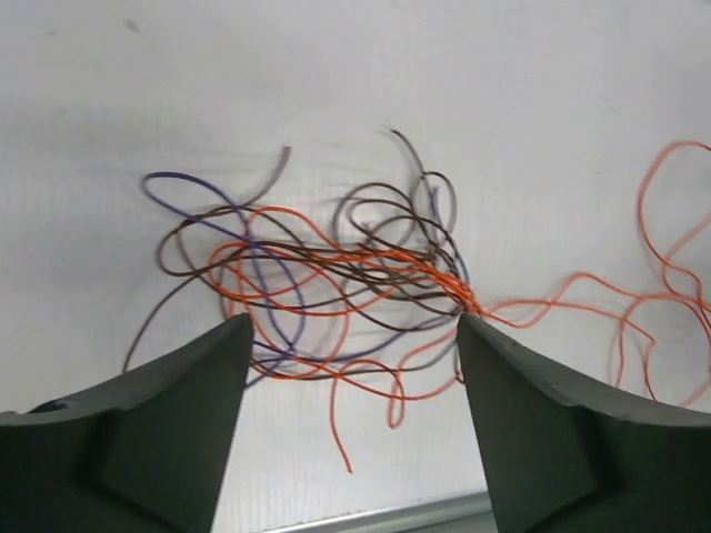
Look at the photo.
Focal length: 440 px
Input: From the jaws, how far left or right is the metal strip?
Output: Right by 8.8 cm
